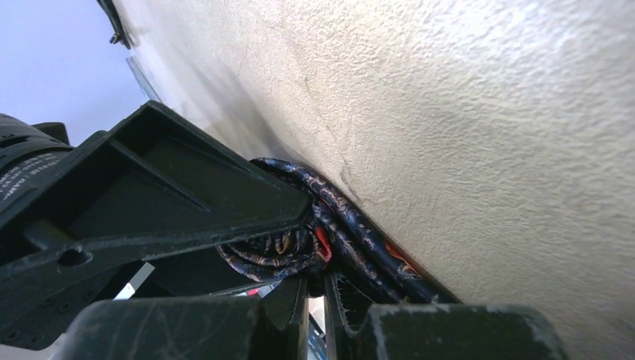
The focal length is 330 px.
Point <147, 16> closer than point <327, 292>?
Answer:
no
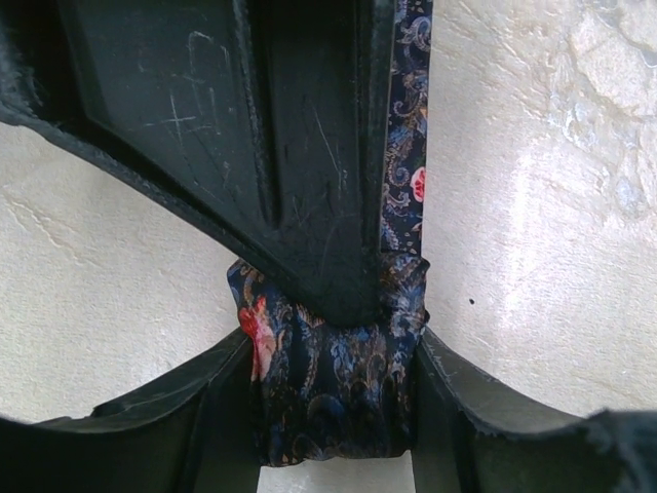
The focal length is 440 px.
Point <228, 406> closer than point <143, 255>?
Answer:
yes
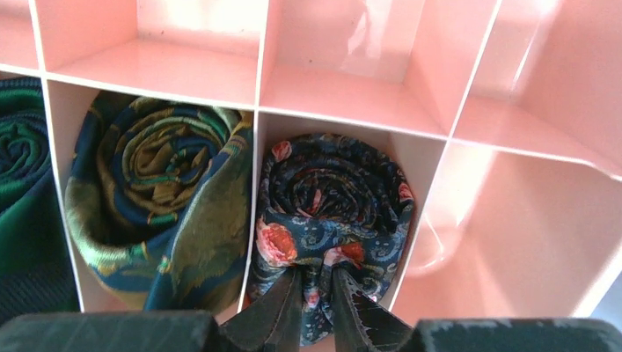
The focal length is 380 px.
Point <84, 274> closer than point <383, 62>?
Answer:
yes
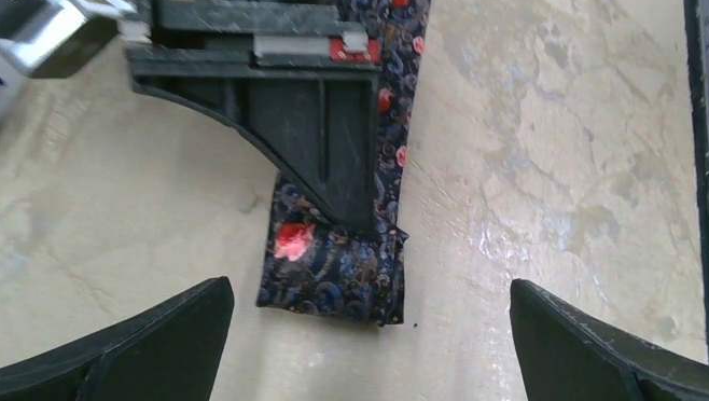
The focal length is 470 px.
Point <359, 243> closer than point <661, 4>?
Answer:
yes
